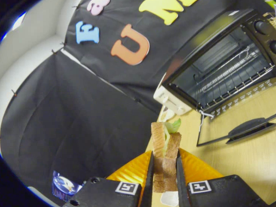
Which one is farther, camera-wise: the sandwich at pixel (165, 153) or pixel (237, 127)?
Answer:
pixel (237, 127)
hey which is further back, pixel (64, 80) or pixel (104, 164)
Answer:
pixel (64, 80)
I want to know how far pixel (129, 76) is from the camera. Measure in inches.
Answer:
41.8 inches
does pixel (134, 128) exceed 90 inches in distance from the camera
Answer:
no
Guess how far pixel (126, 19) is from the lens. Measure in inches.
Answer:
28.2 inches
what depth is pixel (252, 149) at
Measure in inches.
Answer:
5.4 inches
